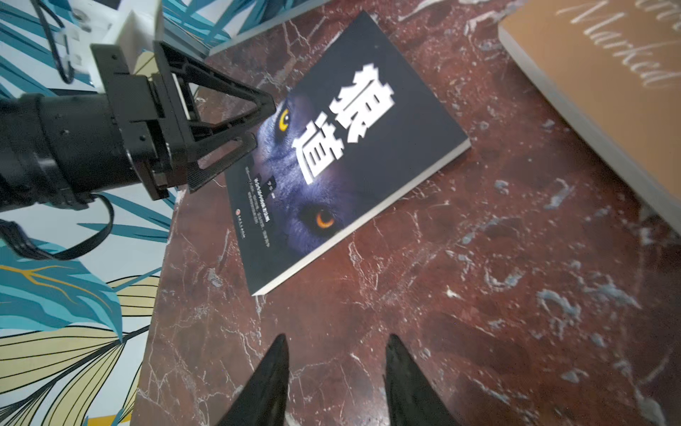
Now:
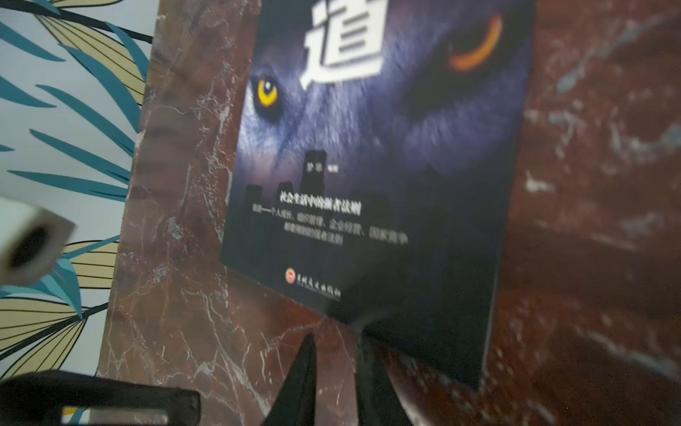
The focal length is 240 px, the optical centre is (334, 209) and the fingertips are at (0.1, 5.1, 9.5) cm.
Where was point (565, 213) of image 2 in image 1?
[464, 312]
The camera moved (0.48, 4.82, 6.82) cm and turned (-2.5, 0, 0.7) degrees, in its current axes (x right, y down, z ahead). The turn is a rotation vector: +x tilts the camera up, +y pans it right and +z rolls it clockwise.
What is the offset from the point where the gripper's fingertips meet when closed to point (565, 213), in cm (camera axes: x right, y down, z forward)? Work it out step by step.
Same point in image 1: (464, 312)
Lens distortion: small
Without the rotation = (464, 312) rotated by (2.5, 0, -0.7) degrees = (463, 298)
Parallax in x = 463 - 565 = -102 px
Pixels from centre = 463 - 334 = 129 px
Depth = (focal length × move right - pixels from centre × move ahead) / parallax = (240 × 0.48 - 129 × 6.82) / (-102) = (115.2 - 879.78) / (-102) = -764.58 / (-102) = 7.5 cm
Right of the camera = (x - centre x) × depth / focal length = (565 - 334) × 7.5 / 240 = 7.2 cm
Down from the camera = (y - centre y) × depth / focal length = (213 - 209) × 7.5 / 240 = 0.1 cm
Offset = (right, down, depth) - fingertips = (7.2, 0.1, 7.5) - (0.1, 5.1, 9.5) = (7.1, -5.0, -2.0) cm
Between the fingers? no
